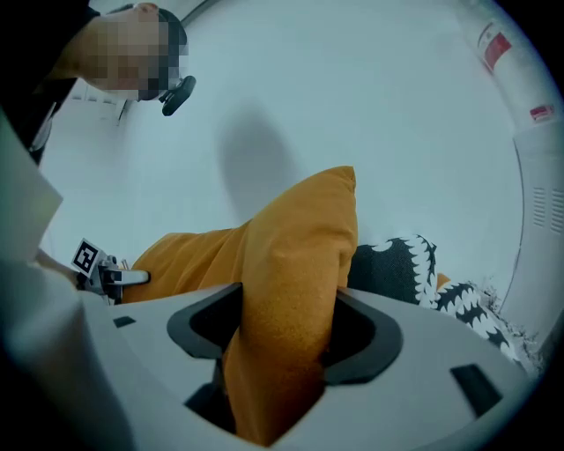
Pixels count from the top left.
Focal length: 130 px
Would you say pixel (385, 138) sits under 20 inches away from the camera?
[a] Yes
[b] No
a
Which of pixel (208, 168) and pixel (362, 161) is at the greater distance from the camera?
[a] pixel (208, 168)
[b] pixel (362, 161)
a
Checking: how far is pixel (283, 164) from my camera right now?
[a] 1.7 inches
[b] 6.1 inches
[c] 3.2 inches
[d] 11.6 inches
d
How far is pixel (184, 212) from where the picture was taken?
[a] 36.3 inches
[b] 18.2 inches
[c] 9.1 inches
[d] 72.6 inches
b
i need the depth for pixel (218, 119)
[a] 45.5 inches
[b] 24.5 inches
[c] 13.2 inches
[d] 7.1 inches
c
camera to pixel (391, 140) distance pls
[a] 4.1 inches
[b] 15.6 inches
[c] 30.4 inches
[d] 8.0 inches
d
